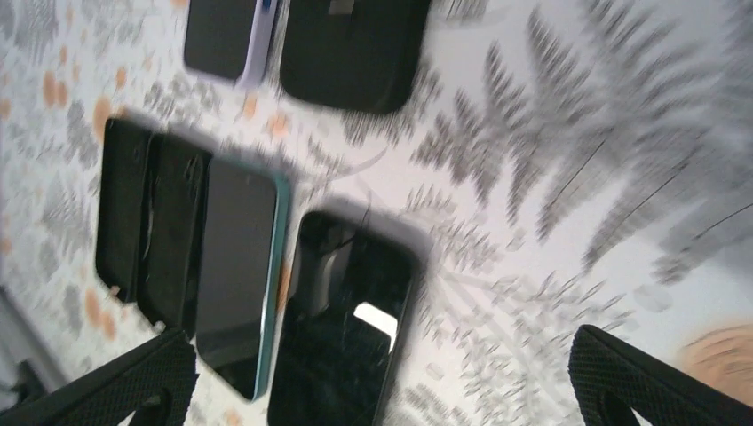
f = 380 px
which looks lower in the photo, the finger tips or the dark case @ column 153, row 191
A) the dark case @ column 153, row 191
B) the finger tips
B

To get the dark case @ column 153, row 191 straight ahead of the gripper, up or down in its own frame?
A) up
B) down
B

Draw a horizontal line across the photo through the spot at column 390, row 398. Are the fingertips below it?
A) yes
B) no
B

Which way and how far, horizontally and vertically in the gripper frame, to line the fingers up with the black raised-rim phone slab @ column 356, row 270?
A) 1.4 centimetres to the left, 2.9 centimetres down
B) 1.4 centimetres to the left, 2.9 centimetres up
A

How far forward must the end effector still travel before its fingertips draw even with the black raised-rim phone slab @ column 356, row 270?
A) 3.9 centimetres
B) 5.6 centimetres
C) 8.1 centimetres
C

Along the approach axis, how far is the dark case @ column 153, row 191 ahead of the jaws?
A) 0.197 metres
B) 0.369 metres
A

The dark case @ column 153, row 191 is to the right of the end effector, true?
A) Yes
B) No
B

